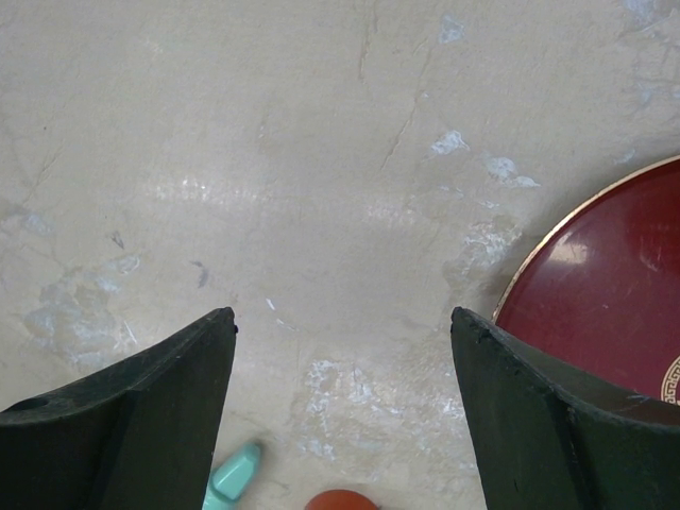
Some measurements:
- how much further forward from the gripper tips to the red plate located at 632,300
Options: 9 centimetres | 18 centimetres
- 9 centimetres
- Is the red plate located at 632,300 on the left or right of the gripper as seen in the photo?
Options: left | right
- right
